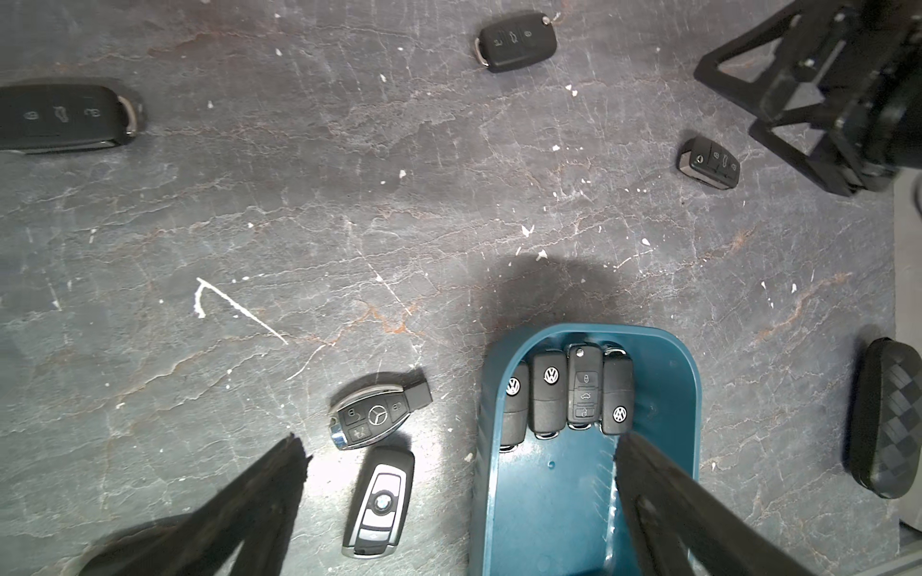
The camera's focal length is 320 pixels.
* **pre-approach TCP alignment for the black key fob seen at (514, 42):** right 0.044m, up 0.127m
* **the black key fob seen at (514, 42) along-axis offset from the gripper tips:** 0.245m
